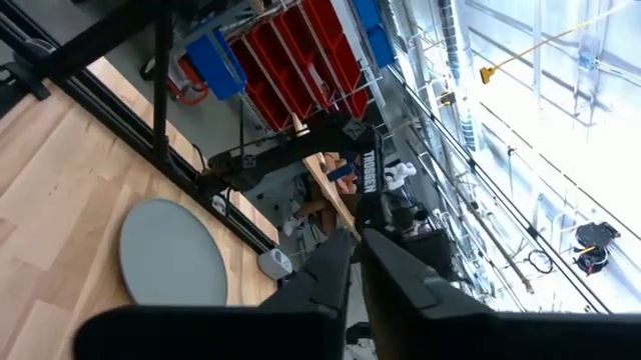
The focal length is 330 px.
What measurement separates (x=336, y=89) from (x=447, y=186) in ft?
9.228

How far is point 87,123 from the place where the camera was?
0.568 meters

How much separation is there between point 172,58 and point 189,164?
1.908 meters

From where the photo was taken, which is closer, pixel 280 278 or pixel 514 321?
pixel 514 321

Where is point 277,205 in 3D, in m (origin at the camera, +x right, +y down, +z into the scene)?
(-0.456, 0.249, 3.410)

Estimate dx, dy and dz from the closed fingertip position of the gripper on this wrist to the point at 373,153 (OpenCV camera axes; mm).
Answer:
(84, -70, 489)

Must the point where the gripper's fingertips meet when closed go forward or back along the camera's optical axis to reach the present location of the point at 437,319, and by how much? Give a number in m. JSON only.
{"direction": "back", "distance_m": 0.057}

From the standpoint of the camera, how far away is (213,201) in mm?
798

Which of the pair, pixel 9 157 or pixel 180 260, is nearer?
pixel 9 157

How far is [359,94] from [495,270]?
3561 millimetres

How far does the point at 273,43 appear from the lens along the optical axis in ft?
10.985

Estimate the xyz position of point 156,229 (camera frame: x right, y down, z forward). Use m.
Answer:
(-0.309, 0.090, 0.606)

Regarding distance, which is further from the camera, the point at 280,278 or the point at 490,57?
the point at 490,57

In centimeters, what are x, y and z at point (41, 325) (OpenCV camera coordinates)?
(-31.9, 16.4, 36.7)

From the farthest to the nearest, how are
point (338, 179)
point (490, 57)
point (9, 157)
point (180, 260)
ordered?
point (490, 57)
point (338, 179)
point (180, 260)
point (9, 157)

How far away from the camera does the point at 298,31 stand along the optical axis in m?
3.334

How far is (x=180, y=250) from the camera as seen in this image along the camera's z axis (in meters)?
0.641

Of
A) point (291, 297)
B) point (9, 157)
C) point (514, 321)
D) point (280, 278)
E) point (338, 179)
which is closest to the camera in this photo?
point (514, 321)

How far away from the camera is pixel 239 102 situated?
3.670 metres

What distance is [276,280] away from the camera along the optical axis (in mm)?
958

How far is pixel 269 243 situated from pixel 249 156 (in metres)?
0.364

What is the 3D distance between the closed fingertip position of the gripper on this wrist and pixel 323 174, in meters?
2.588

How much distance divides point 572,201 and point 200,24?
4.431 m

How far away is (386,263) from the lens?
7.8 centimetres

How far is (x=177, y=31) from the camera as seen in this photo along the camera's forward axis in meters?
2.200

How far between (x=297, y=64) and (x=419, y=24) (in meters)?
2.225

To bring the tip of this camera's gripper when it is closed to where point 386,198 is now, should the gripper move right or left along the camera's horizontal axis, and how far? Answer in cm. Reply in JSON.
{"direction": "right", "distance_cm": 10.0}
